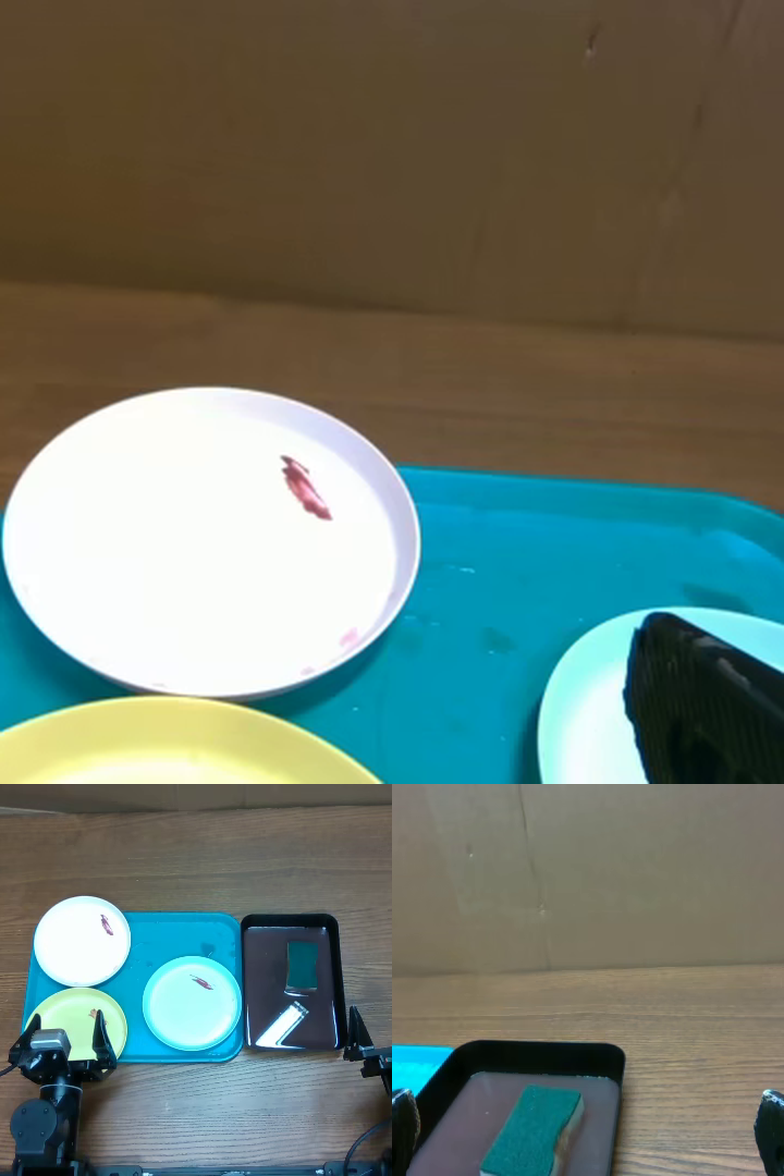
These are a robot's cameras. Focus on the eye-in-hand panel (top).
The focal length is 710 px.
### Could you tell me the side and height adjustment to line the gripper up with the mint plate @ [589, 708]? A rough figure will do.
Just 118 mm to the right and 158 mm down.

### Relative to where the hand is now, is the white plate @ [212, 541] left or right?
That's left.

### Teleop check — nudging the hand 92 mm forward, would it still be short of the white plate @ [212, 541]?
Yes

